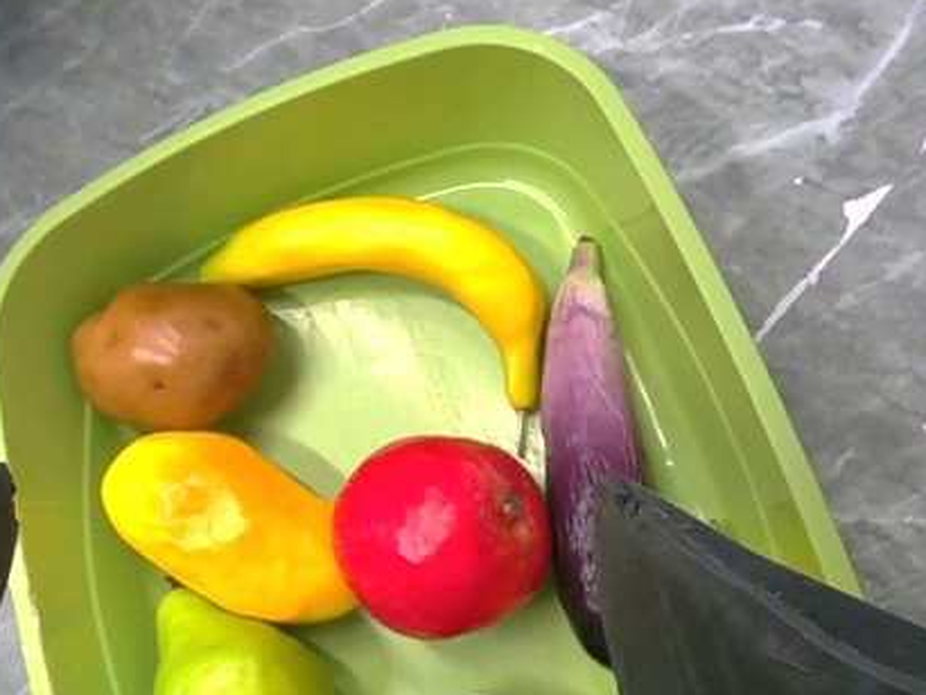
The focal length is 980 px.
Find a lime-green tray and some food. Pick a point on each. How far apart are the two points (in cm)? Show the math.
Lime-green tray: pixel (37, 398), depth ≈ 42.1 cm
Food: pixel (439, 533), depth ≈ 34.1 cm
Offset in the image plane ≈ 17.0 cm
Depth offset = 42.1 - 34.1 = 8.0 cm
Distance = √(offset in the image plane² + depth offset²) = √(17.0² + 8.0²) = 18.8 cm
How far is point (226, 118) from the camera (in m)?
0.395
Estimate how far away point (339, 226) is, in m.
0.417
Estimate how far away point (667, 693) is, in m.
0.112
